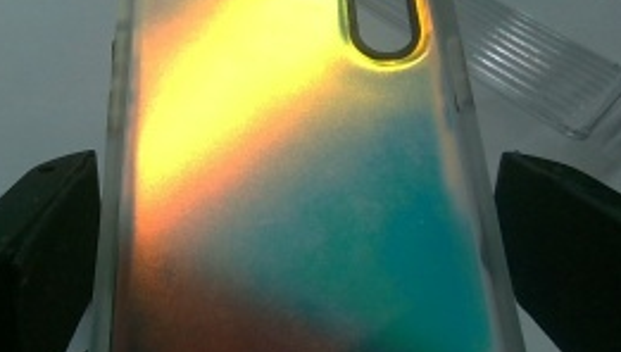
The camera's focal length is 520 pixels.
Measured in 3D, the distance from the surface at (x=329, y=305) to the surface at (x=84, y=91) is 19.8 centimetres.
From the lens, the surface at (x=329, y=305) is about 7.8 centimetres away.
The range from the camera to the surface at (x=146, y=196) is 8.2 centimetres.
